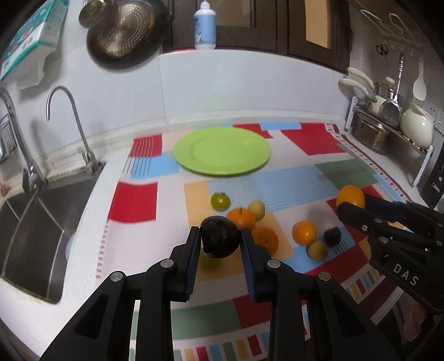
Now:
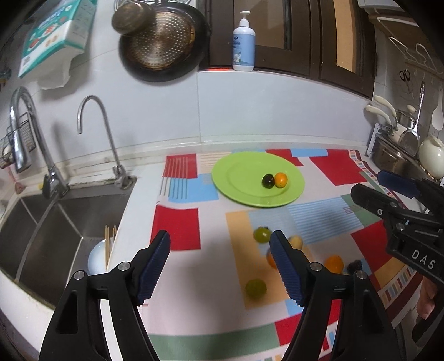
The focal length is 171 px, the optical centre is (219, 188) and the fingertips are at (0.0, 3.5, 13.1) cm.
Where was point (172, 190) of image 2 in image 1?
[135, 168]
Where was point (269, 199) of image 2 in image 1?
[231, 168]
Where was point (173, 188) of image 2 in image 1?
[136, 166]
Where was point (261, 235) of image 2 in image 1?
[217, 202]
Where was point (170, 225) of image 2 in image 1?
[128, 200]
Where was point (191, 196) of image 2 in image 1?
[153, 172]
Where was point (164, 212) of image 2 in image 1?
[125, 188]
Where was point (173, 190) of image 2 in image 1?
[135, 168]
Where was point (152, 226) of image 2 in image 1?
[112, 203]
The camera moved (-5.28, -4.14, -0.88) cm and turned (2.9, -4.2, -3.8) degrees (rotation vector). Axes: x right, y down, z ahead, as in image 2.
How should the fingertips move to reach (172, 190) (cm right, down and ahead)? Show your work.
Same point in image 1: (135, 168)
Lens distortion: too large to triangulate
Depth by eye ≈ 36.1 cm
Right of the camera ≈ -10.3 cm
Down from the camera ≈ 0.3 cm
Offset = (right, down, depth) − fingertips = (-10.3, 0.3, 36.1) − (0.0, 3.5, 13.1) = (-10.3, -3.2, 23.0) cm
Between the fingers? no
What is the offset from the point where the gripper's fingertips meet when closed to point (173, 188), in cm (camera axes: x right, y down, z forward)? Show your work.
Same point in image 1: (136, 166)
Lens distortion: too large to triangulate
Depth by eye ≈ 36.8 cm
Right of the camera ≈ -10.3 cm
Down from the camera ≈ 0.0 cm
Offset = (right, down, depth) − fingertips = (-10.3, 0.0, 36.8) − (0.0, 3.5, 13.1) = (-10.3, -3.5, 23.7) cm
Between the fingers? no
